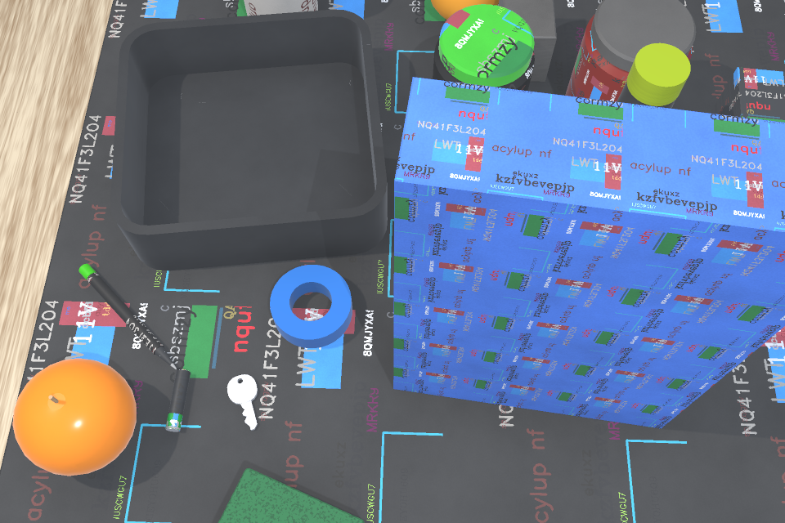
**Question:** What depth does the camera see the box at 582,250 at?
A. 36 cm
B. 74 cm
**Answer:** A

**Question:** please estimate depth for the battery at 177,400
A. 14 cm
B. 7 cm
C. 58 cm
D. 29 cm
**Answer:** C

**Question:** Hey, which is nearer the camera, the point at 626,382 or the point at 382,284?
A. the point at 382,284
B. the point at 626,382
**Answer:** B

